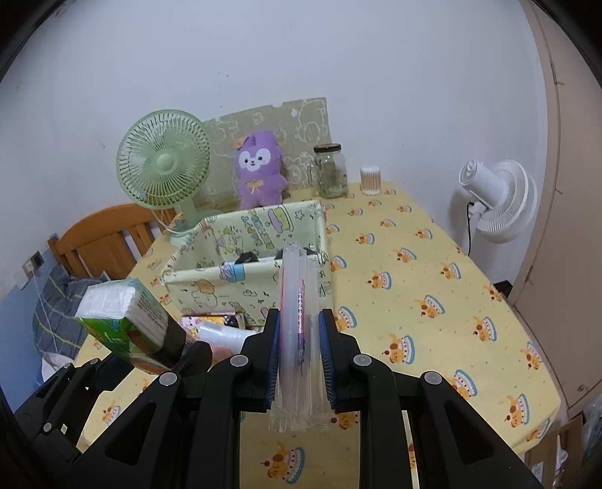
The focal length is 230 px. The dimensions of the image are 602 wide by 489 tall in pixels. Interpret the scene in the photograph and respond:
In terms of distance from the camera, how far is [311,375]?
105 millimetres

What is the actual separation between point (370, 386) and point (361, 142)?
699 millimetres

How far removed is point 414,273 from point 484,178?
0.473 m

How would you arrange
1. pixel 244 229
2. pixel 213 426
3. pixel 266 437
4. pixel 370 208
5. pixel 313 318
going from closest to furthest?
pixel 213 426
pixel 313 318
pixel 266 437
pixel 244 229
pixel 370 208

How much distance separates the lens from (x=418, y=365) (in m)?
0.200

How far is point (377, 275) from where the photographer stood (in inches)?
12.86

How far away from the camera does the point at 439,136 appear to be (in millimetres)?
590

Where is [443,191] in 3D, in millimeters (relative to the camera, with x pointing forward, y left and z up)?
(699, -520, 239)

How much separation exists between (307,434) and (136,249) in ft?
3.092

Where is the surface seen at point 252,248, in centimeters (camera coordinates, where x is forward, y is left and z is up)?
(37.9, 7.8, 1.6)

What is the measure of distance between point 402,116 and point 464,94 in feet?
0.935

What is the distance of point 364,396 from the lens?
0.064 m

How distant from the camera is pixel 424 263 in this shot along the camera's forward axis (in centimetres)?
32.8

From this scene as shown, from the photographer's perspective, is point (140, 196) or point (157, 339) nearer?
point (157, 339)

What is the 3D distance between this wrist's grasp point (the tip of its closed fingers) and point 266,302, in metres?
0.130

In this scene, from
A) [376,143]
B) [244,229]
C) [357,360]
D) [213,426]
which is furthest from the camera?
[376,143]

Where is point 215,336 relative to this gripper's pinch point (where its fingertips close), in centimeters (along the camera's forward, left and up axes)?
(8.7, 8.6, -4.4)

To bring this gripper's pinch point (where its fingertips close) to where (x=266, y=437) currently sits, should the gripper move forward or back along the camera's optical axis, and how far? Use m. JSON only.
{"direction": "forward", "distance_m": 0.037}

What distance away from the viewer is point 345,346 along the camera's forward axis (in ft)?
0.292

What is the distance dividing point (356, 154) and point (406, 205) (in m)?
0.251

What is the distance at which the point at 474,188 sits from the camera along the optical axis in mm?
519

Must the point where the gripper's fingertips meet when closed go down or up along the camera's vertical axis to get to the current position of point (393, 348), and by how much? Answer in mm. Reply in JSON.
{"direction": "down", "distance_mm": 63}

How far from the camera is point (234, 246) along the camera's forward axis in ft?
1.247

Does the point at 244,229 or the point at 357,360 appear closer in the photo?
the point at 357,360

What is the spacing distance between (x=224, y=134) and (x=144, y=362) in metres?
0.672

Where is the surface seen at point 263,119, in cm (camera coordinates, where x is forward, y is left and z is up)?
(58.1, 10.3, 39.9)

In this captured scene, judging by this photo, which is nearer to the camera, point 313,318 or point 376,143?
point 313,318
